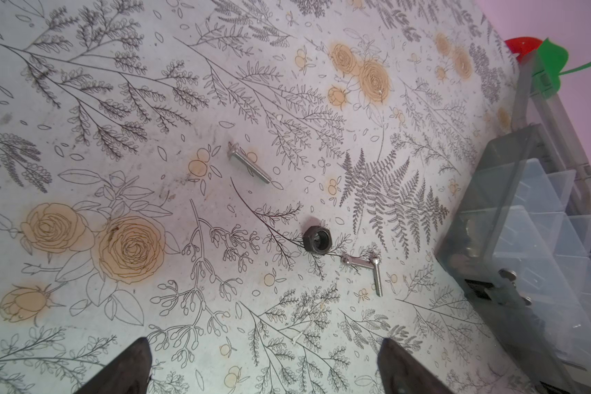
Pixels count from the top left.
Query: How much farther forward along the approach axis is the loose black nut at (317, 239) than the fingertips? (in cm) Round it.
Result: Approximately 10 centimetres.
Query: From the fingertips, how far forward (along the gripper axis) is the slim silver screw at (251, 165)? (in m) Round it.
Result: Around 0.11 metres forward.
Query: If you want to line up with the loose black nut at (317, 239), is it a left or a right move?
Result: Right, that's it.
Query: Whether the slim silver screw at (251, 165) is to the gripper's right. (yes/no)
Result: No
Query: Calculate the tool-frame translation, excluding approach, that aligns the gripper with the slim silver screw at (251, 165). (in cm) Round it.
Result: Move 1 centimetre left and 4 centimetres up.
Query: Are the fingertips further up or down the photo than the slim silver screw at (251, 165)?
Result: In the photo, the fingertips appear further down.
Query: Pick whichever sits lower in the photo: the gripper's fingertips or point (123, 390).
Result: Point (123, 390) is lower in the photo.
